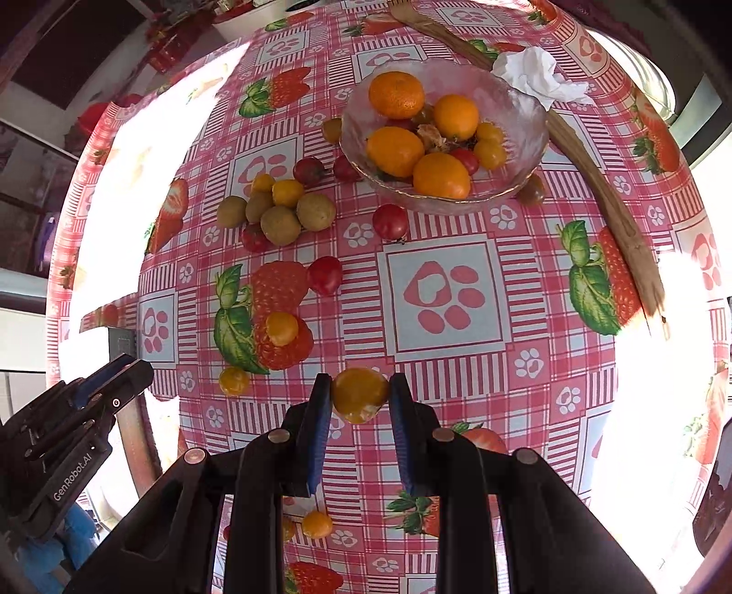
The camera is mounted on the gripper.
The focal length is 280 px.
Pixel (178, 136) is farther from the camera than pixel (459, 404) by 101 millimetres.
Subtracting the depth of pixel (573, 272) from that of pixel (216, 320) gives 55 millimetres.
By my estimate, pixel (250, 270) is 196 millimetres from the camera.
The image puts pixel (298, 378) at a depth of 177 millimetres.
